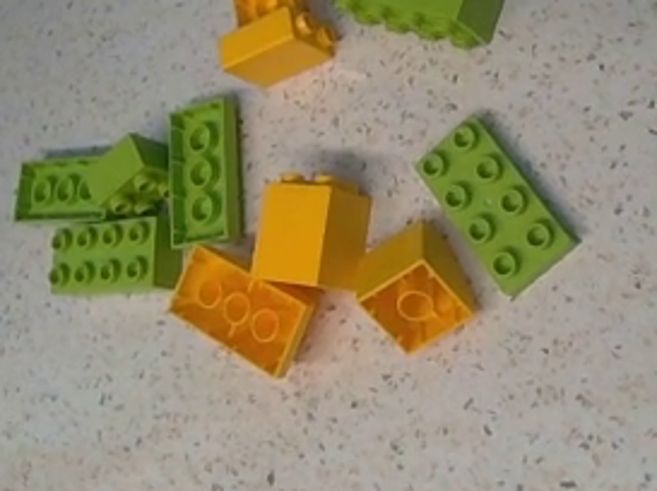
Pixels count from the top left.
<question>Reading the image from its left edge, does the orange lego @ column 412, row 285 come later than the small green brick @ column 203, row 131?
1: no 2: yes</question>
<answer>2</answer>
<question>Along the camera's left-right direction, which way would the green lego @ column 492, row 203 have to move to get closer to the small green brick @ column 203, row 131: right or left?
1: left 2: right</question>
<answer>1</answer>
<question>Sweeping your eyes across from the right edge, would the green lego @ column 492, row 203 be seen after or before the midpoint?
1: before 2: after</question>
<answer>1</answer>
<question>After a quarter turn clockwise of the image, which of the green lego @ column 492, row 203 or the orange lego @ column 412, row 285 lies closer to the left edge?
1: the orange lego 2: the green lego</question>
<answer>1</answer>
